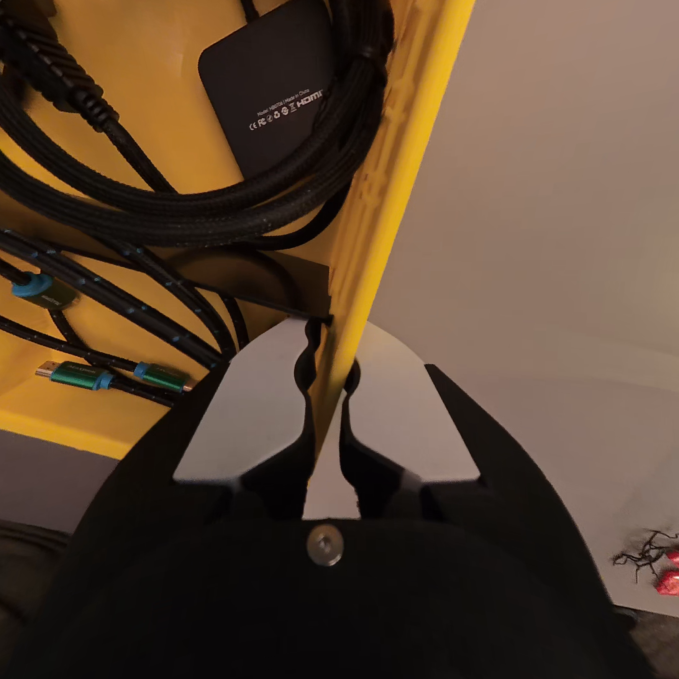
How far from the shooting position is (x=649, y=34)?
13.0 cm

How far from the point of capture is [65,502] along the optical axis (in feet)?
1.02

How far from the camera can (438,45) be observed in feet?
0.21

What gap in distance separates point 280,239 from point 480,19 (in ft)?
0.42

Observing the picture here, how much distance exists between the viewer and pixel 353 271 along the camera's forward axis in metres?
0.10

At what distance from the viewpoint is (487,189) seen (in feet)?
0.53

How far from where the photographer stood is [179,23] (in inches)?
4.94

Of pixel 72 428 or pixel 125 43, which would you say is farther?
pixel 72 428

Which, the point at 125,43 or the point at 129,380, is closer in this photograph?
the point at 125,43

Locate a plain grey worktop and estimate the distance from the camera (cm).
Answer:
[559, 161], 15.3 cm

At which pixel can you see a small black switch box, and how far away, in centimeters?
(269, 77), 12.5 centimeters

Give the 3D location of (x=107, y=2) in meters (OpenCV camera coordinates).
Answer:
(-0.098, -0.142, 0.123)

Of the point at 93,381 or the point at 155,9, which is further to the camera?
the point at 93,381

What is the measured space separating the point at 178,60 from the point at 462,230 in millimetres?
159

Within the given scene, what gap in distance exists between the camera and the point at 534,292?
0.18 metres

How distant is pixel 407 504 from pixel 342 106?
10.6 cm

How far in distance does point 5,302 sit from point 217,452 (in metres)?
0.21

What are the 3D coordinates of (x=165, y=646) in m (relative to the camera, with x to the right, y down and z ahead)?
(-0.023, 0.040, 0.041)

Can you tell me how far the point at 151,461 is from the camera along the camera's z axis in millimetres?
67
